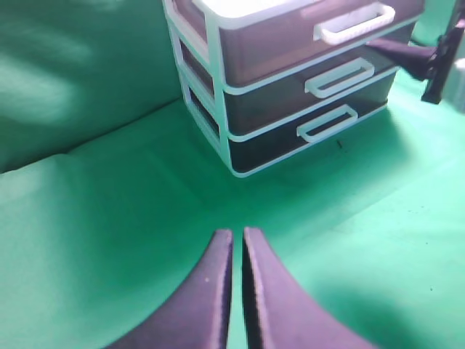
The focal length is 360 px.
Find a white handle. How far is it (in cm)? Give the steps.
Pixel: (327, 118)
Edge pixels: (322, 115), (332, 134)
Size in pixels = √((332 − 322)² + (134 − 115)²) = 21 px
Physical size ≈ 3.6 cm
Distance = focal length × physical size / size in pixels = 360 × 3.6 / 21 = 61.7 cm
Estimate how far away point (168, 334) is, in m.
0.064
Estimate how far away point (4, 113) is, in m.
0.566
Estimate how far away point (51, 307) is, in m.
0.478
